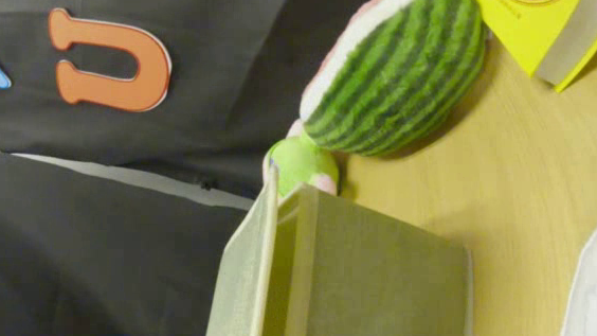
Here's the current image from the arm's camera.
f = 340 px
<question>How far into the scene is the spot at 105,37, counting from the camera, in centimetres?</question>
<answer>approximately 58.1 centimetres</answer>
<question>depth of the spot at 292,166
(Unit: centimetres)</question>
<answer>approximately 51.9 centimetres</answer>
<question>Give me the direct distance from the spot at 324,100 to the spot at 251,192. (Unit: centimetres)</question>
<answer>approximately 71.2 centimetres</answer>
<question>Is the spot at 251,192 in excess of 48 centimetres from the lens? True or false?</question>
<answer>true</answer>
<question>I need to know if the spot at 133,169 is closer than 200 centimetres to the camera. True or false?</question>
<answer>true</answer>
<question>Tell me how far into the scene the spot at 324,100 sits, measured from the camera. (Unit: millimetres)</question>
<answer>approximately 370 millimetres</answer>
